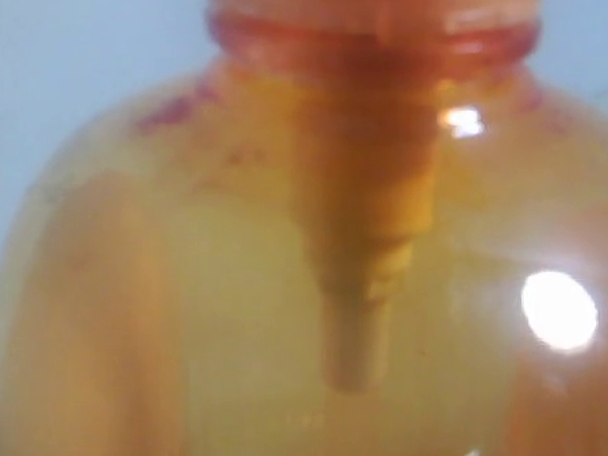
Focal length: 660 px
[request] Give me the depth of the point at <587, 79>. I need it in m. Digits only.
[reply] 0.400
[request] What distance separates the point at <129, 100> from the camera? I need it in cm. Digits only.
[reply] 39.7
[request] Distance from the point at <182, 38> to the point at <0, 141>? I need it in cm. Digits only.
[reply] 12.7
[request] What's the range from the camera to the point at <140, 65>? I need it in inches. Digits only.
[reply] 15.2
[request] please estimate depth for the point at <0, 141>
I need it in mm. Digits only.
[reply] 408
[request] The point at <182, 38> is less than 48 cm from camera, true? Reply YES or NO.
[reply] YES.
